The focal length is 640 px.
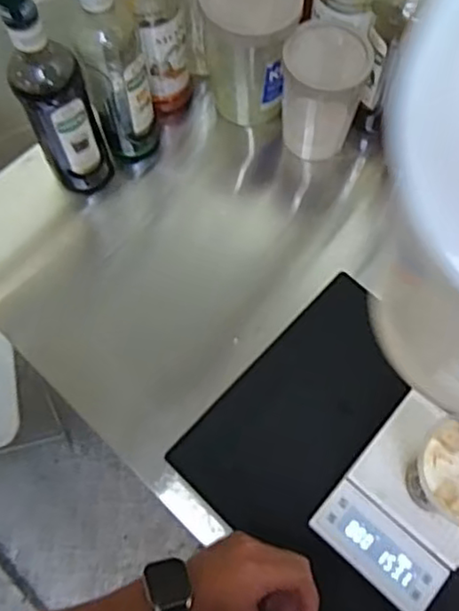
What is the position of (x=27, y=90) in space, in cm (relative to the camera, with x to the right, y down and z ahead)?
(-20.5, -21.9, 63.7)

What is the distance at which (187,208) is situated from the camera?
1.143 m

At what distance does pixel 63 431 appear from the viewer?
1498 mm

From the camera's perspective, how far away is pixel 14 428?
1083mm

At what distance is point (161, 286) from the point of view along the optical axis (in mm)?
1123

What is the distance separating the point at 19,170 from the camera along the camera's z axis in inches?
32.43

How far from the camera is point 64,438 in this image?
4.909 feet

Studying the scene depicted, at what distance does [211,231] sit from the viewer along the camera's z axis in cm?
119.8

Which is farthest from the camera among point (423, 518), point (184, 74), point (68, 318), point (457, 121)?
point (68, 318)

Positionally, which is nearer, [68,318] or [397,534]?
[397,534]

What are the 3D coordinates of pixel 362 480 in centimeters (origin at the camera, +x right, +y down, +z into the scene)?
(13.7, 17.7, 66.3)

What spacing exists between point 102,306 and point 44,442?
62.2 cm

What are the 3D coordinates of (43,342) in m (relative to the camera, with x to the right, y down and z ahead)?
(-0.252, 0.048, 0.889)

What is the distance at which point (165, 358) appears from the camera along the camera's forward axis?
1085 millimetres

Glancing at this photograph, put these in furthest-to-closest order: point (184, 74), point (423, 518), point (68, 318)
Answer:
point (68, 318) → point (184, 74) → point (423, 518)

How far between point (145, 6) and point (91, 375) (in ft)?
1.720

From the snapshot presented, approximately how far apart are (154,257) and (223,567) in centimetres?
62.5

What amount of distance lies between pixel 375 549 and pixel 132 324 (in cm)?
55.9

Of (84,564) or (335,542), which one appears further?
(84,564)

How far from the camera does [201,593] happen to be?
0.562 m

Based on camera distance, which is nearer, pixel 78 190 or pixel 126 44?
pixel 126 44

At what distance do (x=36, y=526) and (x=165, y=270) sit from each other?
704 millimetres

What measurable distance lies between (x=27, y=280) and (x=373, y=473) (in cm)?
50.5
